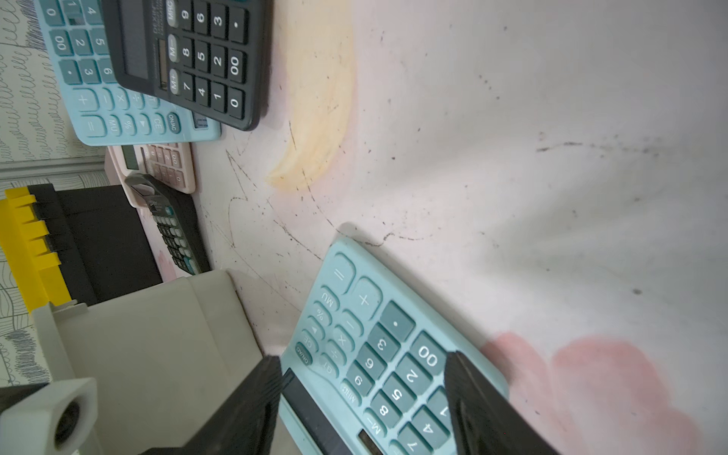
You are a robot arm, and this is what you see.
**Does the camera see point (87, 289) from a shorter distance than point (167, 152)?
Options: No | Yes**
No

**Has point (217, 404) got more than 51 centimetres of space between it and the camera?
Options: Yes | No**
No

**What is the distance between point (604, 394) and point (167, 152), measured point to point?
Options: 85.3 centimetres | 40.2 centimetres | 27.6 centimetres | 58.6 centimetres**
40.2 centimetres

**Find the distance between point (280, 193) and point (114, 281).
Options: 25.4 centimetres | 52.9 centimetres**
52.9 centimetres

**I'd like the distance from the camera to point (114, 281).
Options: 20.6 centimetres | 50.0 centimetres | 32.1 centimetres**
50.0 centimetres

